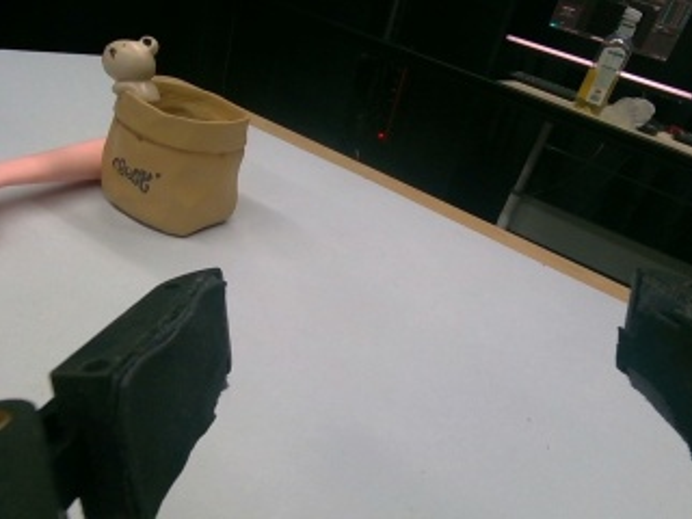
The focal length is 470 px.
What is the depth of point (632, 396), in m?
0.293
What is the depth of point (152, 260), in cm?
26.8
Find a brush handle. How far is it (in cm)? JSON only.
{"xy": [35, 167], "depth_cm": 27.3}
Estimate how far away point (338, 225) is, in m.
0.379
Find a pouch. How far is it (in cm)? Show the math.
Pixel: (176, 154)
Endpoints: (106, 140), (236, 172)
Size in the image = sqrt((236 - 106)^2 + (172 - 140)^2) = 134 px
Real size ≈ 7.8 cm
Depth = focal length * real size / size in the image = 470 * 7.8 / 134 = 27.4 cm
